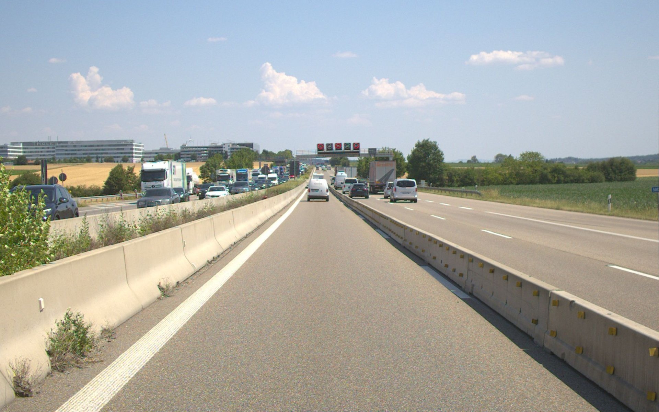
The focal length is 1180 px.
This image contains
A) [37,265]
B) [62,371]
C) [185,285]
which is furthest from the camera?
[185,285]

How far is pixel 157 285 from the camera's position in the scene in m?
15.7

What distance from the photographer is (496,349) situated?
435 inches

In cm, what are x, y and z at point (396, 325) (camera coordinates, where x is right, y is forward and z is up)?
(76, 1283, -135)

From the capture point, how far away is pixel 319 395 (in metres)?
8.55

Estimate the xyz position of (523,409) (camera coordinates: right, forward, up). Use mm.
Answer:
(1364, 8154, -1426)

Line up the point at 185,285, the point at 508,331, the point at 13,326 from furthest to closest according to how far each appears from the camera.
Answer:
the point at 185,285
the point at 508,331
the point at 13,326

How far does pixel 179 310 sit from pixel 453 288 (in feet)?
15.9

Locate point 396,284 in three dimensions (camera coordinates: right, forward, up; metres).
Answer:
(1.08, 18.33, -1.28)

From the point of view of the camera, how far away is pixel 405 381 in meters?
9.22

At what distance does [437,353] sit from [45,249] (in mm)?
3612

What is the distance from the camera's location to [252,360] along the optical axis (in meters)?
10.5

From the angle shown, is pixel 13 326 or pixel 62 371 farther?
pixel 62 371

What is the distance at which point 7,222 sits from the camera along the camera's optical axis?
32.0ft

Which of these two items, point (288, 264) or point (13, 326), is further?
point (288, 264)

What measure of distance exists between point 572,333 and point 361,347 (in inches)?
81.4

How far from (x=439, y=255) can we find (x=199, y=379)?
44.7ft

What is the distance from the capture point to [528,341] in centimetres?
1173

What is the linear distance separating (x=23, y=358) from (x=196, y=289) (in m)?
8.66

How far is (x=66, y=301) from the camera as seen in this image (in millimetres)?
10442

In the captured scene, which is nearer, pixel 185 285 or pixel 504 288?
pixel 504 288

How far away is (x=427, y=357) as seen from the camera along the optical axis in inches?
417

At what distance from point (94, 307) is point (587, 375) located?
4.88 meters
